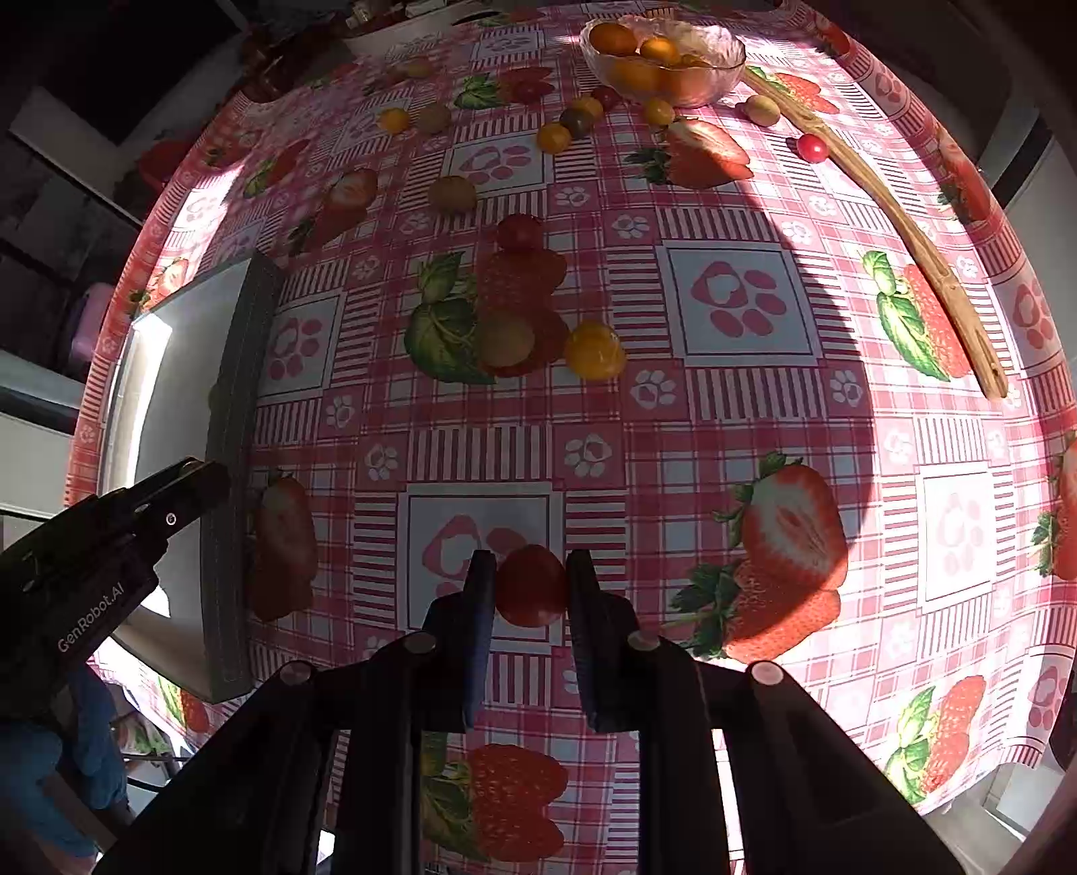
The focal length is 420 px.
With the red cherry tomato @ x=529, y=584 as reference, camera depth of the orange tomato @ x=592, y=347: farther.
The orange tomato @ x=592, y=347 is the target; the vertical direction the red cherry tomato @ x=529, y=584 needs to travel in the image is up.
